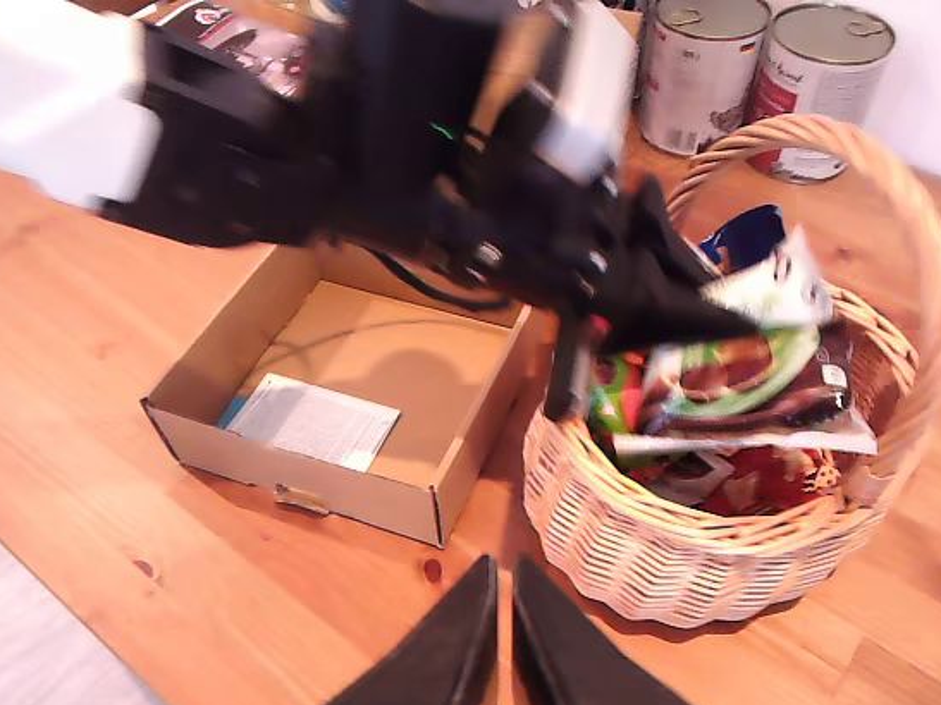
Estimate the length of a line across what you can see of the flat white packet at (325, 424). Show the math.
True span ~ 10.7 cm
Edges: (244, 402), (382, 441)
Apparent span = sqrt((382 - 244)**2 + (441 - 402)**2) = 143 px
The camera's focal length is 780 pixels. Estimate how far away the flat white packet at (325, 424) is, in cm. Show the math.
Depth = focal length * true span / apparent span = 780 * 10.7 / 143 = 58.4 cm
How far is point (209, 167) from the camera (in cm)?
28.0
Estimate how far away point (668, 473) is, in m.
0.407
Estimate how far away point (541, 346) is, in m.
0.588
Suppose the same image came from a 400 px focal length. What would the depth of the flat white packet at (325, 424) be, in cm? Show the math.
Depth = focal length * true span / apparent span = 400 * 10.7 / 143 = 29.9 cm
